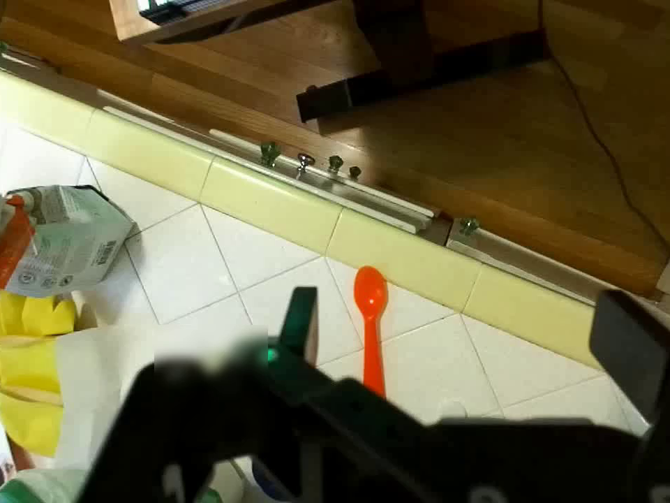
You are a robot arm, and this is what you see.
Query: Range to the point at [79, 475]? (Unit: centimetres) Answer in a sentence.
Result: The point at [79, 475] is at a depth of 43.8 centimeters.
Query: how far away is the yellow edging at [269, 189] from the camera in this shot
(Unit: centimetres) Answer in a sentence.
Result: Looking through the camera, the yellow edging at [269, 189] is about 55.6 centimeters away.
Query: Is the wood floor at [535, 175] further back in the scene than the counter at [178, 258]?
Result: Yes.
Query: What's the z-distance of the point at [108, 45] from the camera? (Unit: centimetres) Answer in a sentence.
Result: Relative to the camera, the point at [108, 45] sits at a depth of 161.6 centimeters.
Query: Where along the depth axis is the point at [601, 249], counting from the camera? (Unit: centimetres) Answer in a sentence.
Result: Relative to the camera, the point at [601, 249] sits at a depth of 132.4 centimeters.
